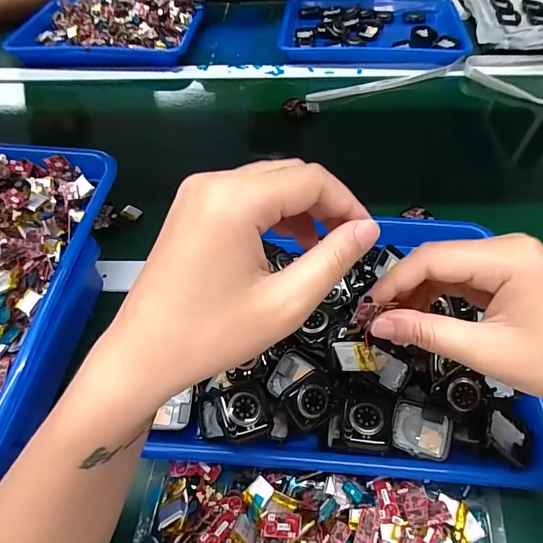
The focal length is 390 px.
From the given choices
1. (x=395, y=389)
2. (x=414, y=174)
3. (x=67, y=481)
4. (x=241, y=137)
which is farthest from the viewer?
(x=414, y=174)

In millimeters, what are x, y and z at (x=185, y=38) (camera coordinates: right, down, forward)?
(-157, -428, 731)

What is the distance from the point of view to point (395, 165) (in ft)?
6.934

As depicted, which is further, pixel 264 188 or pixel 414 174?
pixel 414 174

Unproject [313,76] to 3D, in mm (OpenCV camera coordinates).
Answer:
(74, -341, 687)

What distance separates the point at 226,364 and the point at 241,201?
0.063 meters

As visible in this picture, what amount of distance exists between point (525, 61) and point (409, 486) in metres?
0.710

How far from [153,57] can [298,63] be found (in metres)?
0.259

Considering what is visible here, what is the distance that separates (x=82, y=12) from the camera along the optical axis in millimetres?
821

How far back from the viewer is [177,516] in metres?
0.278

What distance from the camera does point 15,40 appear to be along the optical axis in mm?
785

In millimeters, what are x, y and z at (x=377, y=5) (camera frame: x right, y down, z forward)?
(220, -547, 807)

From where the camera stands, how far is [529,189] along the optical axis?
1773mm

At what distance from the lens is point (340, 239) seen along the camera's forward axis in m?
0.162

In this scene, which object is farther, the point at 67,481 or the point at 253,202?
the point at 67,481

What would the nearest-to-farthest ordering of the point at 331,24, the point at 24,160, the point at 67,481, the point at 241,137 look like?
the point at 67,481 → the point at 24,160 → the point at 331,24 → the point at 241,137

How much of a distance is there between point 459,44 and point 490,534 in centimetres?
72.5

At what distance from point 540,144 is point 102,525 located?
2.009 meters

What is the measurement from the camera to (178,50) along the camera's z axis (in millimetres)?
712

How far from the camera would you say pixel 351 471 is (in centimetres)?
27.5

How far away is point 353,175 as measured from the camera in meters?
2.189

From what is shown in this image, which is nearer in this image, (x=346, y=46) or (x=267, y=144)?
(x=346, y=46)

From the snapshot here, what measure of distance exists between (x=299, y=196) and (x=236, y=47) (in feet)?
2.355
